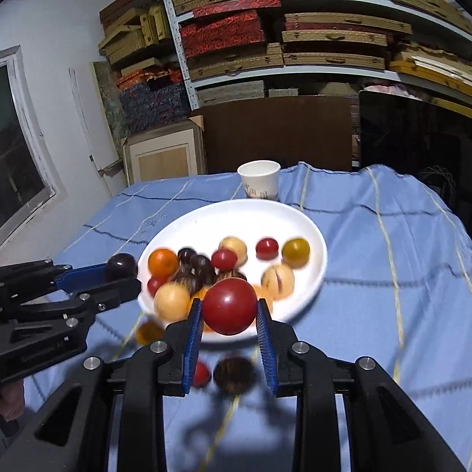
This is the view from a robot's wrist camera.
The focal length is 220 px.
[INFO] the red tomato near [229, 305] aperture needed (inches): 1
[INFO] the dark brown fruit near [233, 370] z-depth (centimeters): 18
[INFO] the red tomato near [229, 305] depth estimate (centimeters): 11
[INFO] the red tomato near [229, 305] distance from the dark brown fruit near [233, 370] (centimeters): 11
